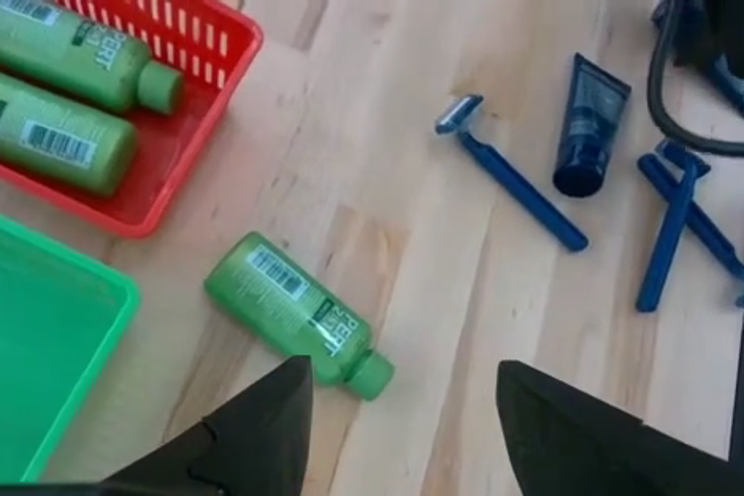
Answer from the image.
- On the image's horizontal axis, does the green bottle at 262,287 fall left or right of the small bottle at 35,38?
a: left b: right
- b
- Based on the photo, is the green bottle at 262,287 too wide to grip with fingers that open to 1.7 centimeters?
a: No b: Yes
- b
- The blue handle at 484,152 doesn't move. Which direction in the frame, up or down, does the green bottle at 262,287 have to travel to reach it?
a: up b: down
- a
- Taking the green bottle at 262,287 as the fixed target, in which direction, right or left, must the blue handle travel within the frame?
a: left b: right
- a
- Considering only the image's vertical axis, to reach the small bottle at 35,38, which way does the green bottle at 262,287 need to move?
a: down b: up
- b
